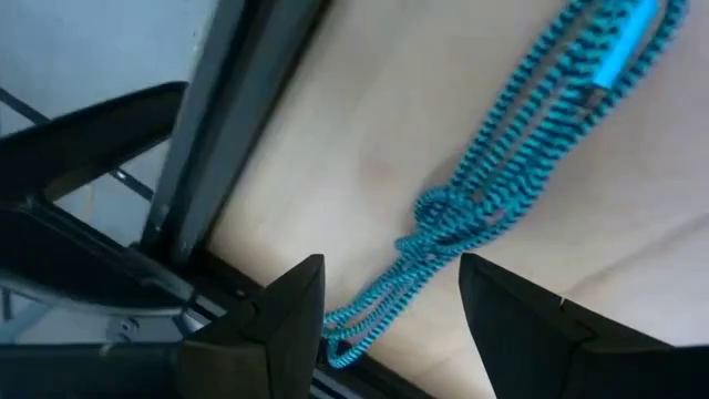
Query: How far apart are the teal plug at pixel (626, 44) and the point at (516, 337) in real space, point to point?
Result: 6.4 cm.
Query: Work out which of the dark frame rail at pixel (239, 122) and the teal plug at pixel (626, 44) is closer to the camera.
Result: The teal plug.
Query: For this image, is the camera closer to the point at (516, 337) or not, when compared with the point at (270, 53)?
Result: Yes.
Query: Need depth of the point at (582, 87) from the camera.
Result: 7.8 cm.
